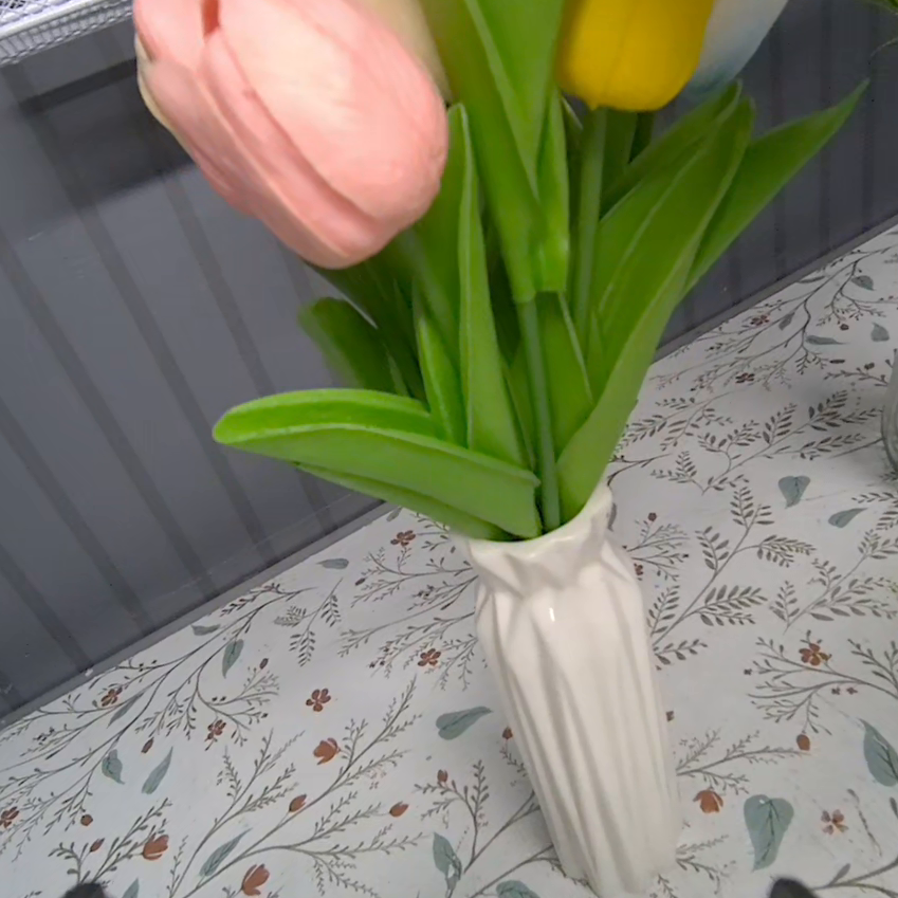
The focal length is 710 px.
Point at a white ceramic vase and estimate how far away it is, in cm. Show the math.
Pixel: (562, 625)
Edges: (511, 723), (654, 678)
Size in the image = sqrt((654 - 511)^2 + (723 - 678)^2) = 150 px
True size: about 5.1 cm
Depth = focal length * true size / size in the image = 710 * 5.1 / 150 = 24.1 cm
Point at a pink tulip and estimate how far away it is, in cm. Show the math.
Pixel: (287, 87)
Edges: (200, 167), (380, 20)
Size in the image = sqrt((380 - 200)^2 + (167 - 20)^2) = 232 px
True size: about 3.4 cm
Depth = focal length * true size / size in the image = 710 * 3.4 / 232 = 10.4 cm
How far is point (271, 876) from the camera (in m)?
0.362
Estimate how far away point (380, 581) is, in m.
0.516
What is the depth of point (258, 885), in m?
0.361
